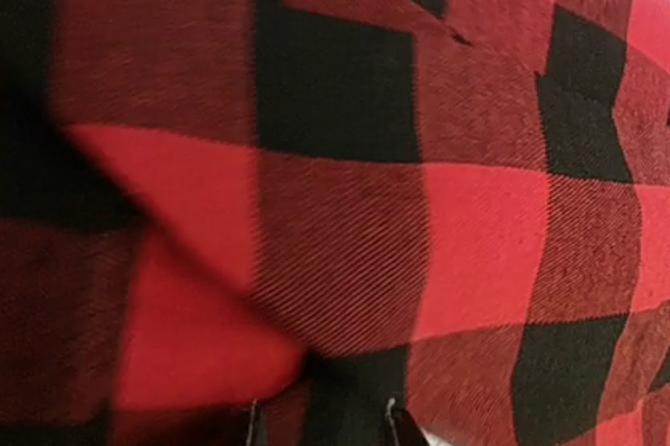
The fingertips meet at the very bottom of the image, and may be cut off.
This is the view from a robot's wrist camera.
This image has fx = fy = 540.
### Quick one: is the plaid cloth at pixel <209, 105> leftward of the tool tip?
Yes

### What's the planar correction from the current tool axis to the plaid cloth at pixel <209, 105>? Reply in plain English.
To center the plaid cloth at pixel <209, 105> on the tool axis, the gripper moves 20 mm to the left and 57 mm up.

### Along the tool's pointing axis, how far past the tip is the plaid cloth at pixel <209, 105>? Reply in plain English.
Measured along the approach axis, the fingertips are short of the plaid cloth at pixel <209, 105> by 23 mm.

